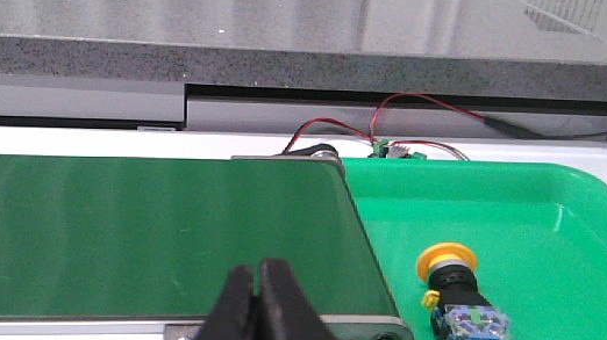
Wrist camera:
Left of the end effector or right of it, where's the green tray at 536,222?
Right.

Left of the end effector or right of it, where's the button at 462,306?
Right.

How far past the fingertips, in the pointing direction, is the button at 462,306?
181 mm.

